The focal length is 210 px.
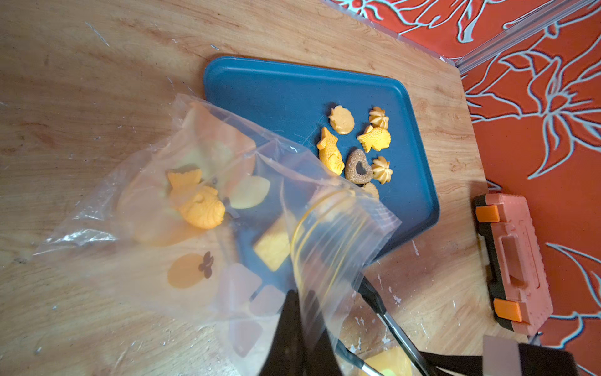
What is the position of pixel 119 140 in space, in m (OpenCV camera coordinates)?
(-0.162, -0.033, 0.184)

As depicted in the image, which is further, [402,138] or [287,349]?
[402,138]

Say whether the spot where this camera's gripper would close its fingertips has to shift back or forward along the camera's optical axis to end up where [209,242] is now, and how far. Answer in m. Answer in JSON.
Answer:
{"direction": "forward", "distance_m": 0.102}

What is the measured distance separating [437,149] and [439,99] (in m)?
0.142

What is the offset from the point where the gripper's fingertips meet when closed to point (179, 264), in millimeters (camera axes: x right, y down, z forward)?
(-110, 18, 91)

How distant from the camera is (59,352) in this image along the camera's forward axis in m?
0.145

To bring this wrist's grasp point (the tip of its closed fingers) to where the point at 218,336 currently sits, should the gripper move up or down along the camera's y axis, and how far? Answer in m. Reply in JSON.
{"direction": "down", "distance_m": 0.084}

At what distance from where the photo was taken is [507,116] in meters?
0.602

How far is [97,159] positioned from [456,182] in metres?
0.613

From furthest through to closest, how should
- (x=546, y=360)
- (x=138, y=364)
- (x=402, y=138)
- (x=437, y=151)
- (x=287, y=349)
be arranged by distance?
1. (x=437, y=151)
2. (x=402, y=138)
3. (x=138, y=364)
4. (x=546, y=360)
5. (x=287, y=349)

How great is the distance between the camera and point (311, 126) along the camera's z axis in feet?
0.954

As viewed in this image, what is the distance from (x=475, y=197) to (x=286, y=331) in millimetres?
603

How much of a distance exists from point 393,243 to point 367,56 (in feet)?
1.053

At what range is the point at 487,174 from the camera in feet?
2.103

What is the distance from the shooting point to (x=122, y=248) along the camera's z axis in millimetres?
172

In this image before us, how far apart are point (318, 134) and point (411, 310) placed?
0.965 feet

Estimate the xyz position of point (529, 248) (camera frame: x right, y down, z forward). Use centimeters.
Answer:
(51.8, 14.5, 48.3)

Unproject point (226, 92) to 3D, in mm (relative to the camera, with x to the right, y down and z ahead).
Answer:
(-88, -95, 239)

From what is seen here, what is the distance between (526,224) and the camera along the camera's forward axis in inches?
19.98

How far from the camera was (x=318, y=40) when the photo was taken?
13.32 inches

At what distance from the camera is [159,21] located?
0.720 feet

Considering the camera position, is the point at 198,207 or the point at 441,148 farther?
the point at 441,148

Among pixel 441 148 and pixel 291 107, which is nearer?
pixel 291 107

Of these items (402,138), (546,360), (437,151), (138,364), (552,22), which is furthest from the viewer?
(552,22)

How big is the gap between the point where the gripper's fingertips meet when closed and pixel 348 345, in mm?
226

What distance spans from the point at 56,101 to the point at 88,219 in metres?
0.092

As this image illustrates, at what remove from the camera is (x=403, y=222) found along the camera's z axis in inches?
14.04
